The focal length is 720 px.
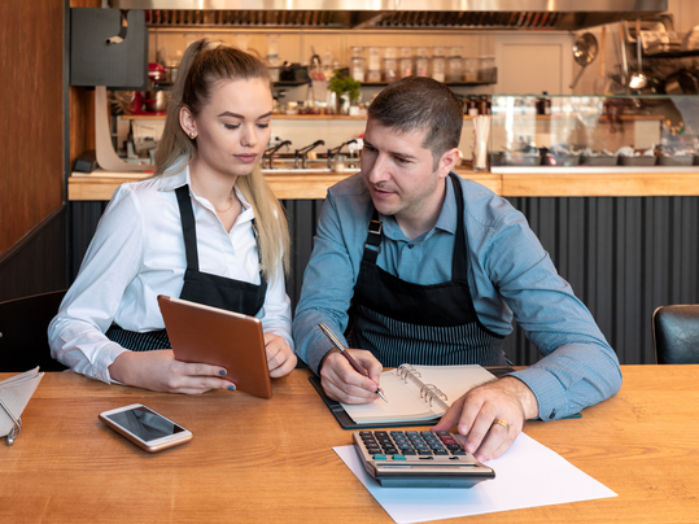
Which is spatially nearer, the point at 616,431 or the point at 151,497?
the point at 151,497

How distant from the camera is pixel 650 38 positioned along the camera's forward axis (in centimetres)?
659

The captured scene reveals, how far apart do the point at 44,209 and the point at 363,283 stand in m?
1.42

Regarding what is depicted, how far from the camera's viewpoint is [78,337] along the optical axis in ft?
4.55

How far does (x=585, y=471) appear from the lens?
967 mm

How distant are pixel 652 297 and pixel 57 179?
2687 mm

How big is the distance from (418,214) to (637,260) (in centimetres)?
202

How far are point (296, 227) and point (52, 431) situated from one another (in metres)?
2.23

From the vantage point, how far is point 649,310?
3.36m

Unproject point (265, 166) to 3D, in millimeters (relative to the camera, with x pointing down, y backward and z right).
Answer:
(-556, -4187, -492)

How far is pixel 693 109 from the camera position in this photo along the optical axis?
10.9 feet

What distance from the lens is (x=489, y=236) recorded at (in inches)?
62.1

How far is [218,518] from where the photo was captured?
830mm

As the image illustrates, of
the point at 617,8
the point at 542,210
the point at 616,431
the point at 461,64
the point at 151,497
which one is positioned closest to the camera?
the point at 151,497

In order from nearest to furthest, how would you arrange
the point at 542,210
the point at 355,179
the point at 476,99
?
1. the point at 355,179
2. the point at 542,210
3. the point at 476,99

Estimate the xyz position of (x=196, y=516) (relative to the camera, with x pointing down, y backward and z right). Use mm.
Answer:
(296, -833, -178)

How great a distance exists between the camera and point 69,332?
1421 mm

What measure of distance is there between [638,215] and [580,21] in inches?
95.3

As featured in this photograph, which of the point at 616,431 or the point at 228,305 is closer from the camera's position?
the point at 616,431

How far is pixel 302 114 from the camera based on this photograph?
20.9 ft

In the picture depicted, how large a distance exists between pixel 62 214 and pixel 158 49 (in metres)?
3.97

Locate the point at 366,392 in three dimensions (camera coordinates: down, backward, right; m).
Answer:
(0.22, -1.19, 0.03)

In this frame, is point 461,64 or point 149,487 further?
point 461,64
